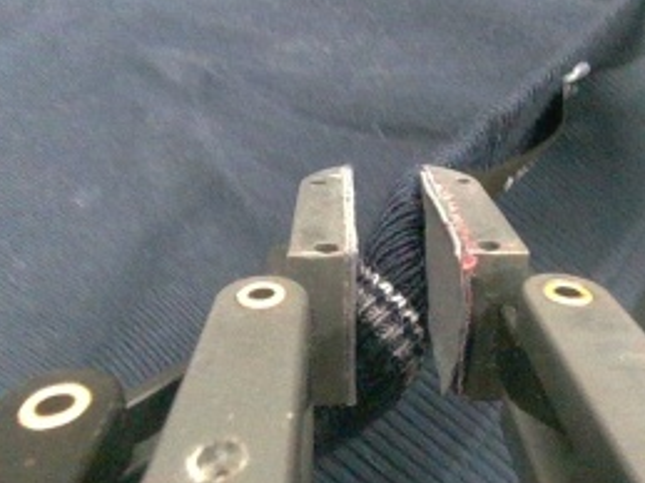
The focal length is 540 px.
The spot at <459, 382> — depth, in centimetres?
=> 9.0
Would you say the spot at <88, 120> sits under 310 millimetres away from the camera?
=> yep
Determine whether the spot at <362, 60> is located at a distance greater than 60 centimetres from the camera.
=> nope
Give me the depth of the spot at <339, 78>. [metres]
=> 0.231
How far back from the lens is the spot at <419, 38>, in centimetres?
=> 25.3
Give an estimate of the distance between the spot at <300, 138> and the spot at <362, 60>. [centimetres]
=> 5.8
